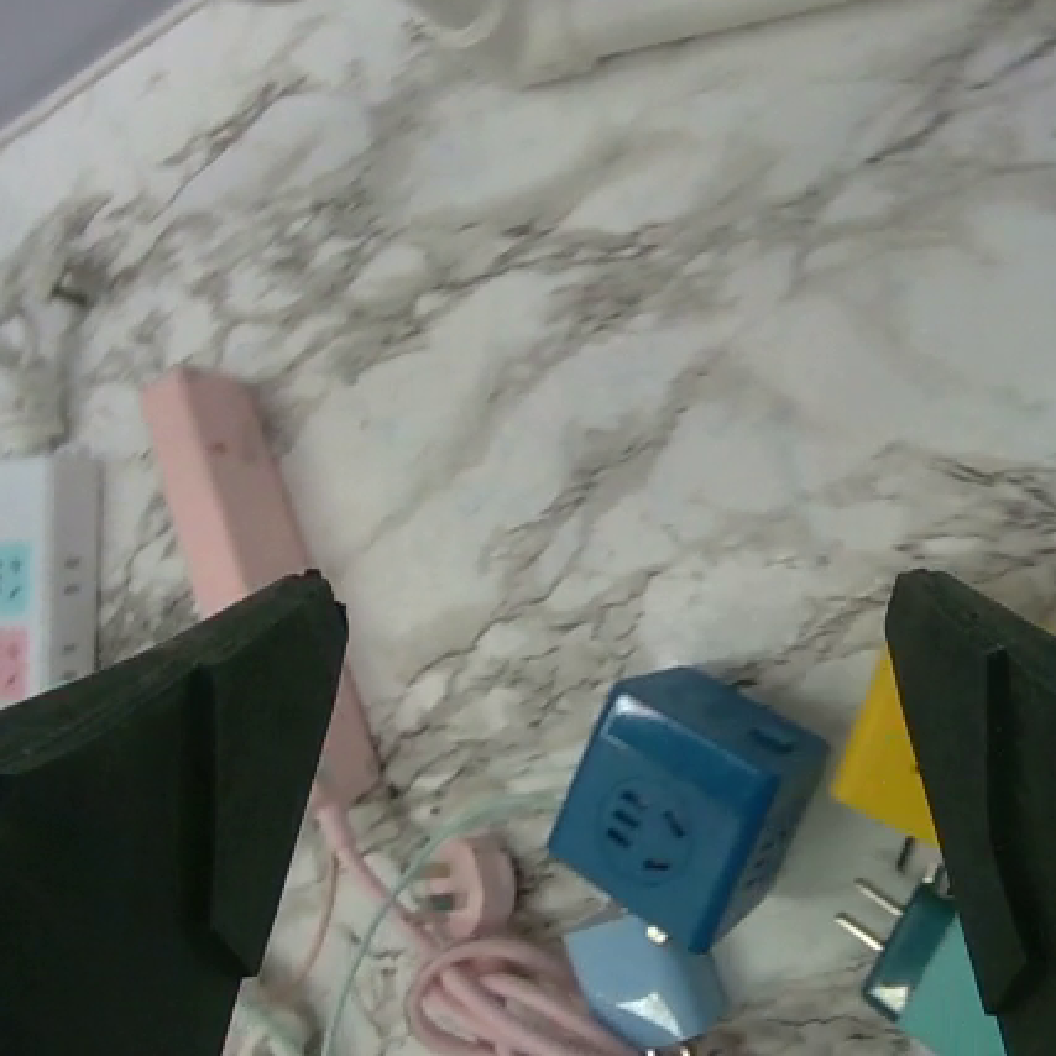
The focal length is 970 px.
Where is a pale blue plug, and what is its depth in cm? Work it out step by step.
Position in the image: (644, 980)
Opposite edges: (587, 1001), (714, 958)
Apparent size = √((714 - 587)² + (1001 - 958)²) = 134 px
Real size ≈ 4.5 cm
Depth = focal length × real size / apparent size = 970 × 4.5 / 134 = 32.6 cm
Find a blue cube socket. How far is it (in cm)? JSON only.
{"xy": [686, 807], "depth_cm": 28.1}
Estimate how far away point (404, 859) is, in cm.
39.5
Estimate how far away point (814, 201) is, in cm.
34.4
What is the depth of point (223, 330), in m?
0.470
